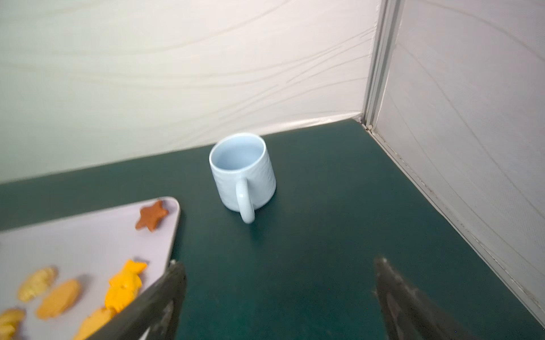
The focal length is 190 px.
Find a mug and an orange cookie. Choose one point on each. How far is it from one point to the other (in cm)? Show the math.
Mug: at (239, 159), depth: about 34.8 cm
Orange cookie: at (152, 214), depth: about 32.1 cm
Gap across the image: about 16.6 cm
Depth gap = 34.8 - 32.1 = 2.7 cm
Straight-line distance = sqrt(gap across the image^2 + depth gap^2) = sqrt(16.6^2 + 2.7^2) = 16.8 cm
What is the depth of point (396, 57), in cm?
42.4
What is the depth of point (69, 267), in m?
0.28
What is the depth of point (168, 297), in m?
0.09
